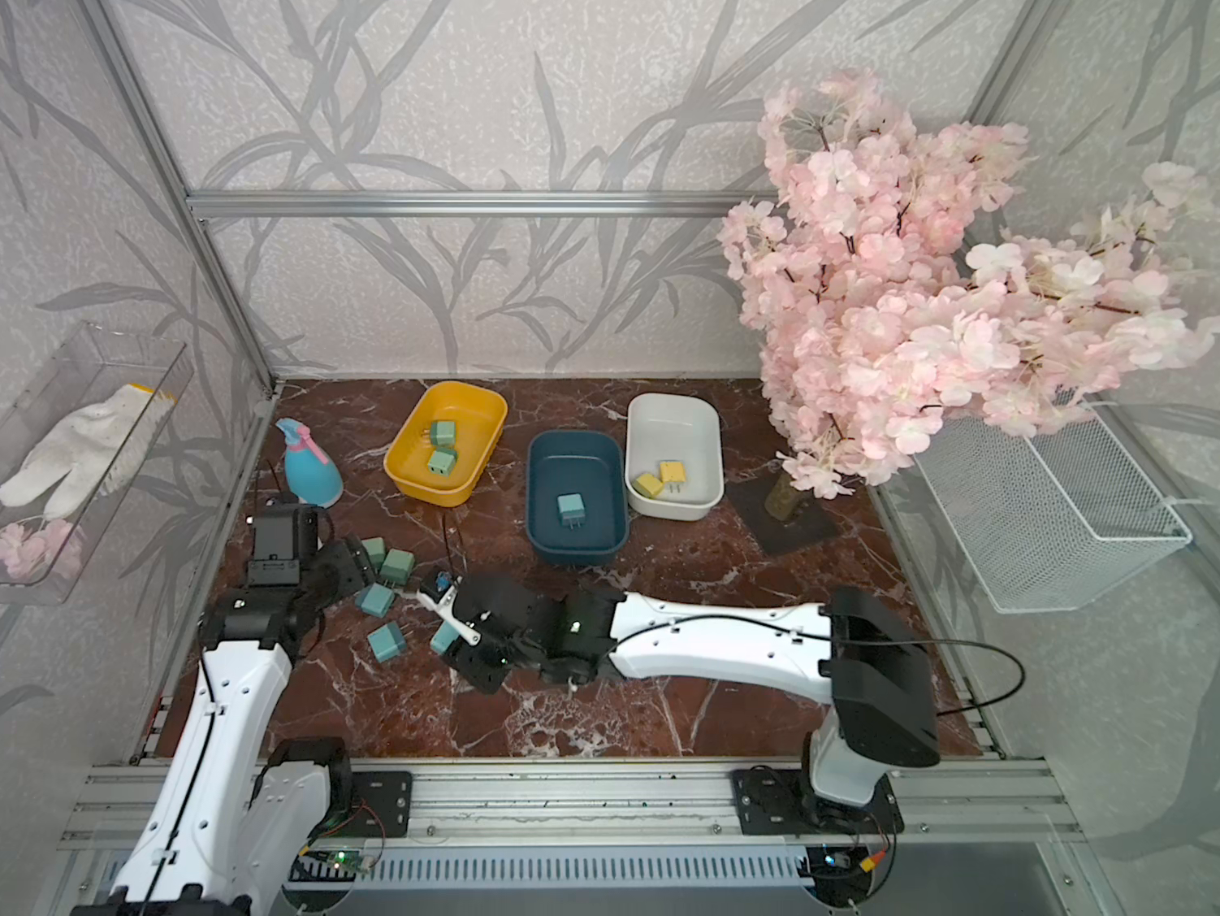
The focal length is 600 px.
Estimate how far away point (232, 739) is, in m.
0.456
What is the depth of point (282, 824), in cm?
54.9
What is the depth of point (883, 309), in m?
0.534
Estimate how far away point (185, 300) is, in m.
0.996
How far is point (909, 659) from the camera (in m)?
0.477
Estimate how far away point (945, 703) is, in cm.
83.4
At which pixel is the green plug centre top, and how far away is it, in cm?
(441, 462), 106.4 cm
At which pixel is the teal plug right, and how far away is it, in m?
(571, 509), 0.999 m
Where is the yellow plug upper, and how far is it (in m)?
(673, 474), 1.051 m
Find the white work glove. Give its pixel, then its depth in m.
(94, 449), 0.694 m
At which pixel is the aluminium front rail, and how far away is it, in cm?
(949, 805), 76.6 cm
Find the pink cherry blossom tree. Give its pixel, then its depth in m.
(881, 319), 0.535 m
